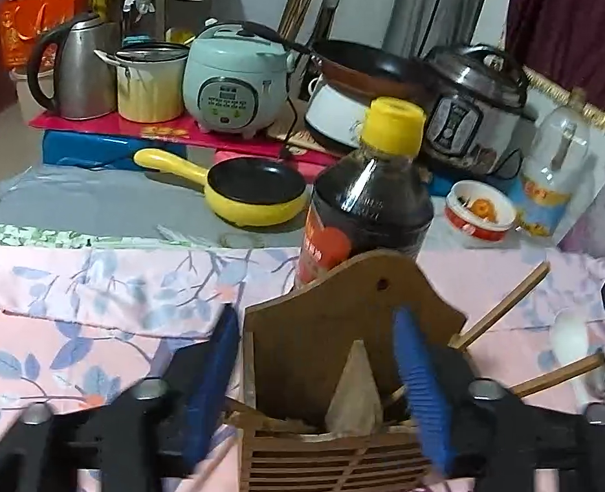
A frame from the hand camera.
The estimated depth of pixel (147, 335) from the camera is 36.6 cm.
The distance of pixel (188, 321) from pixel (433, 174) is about 63.1 cm.
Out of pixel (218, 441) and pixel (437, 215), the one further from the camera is pixel (437, 215).
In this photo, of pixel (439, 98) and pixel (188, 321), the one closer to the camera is pixel (188, 321).
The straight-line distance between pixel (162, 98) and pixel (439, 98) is 57.3 cm.
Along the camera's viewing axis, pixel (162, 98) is 74.2 cm out.
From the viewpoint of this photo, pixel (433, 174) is 82.0 cm away.
